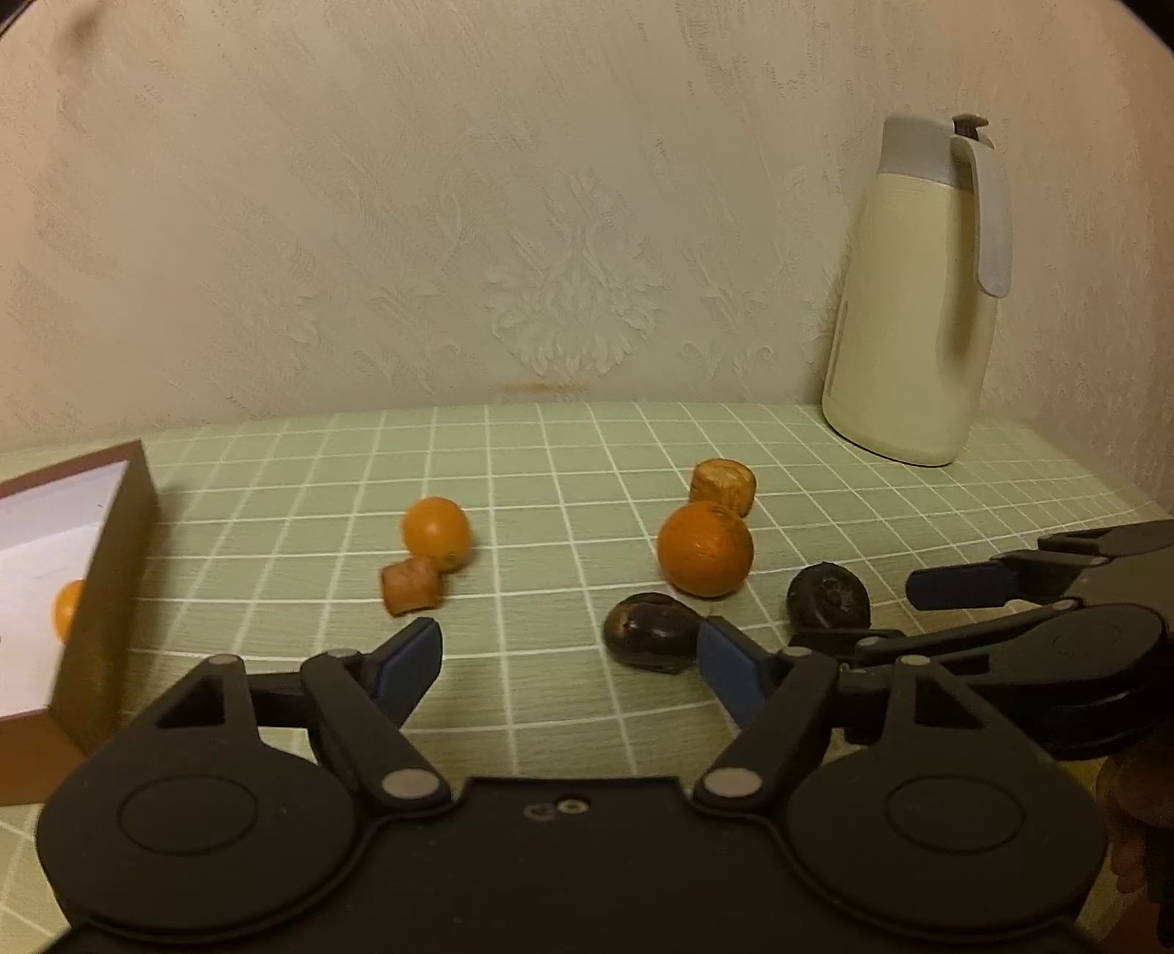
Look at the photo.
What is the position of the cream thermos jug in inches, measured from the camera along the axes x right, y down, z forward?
(9.6, -6.0, 11.9)

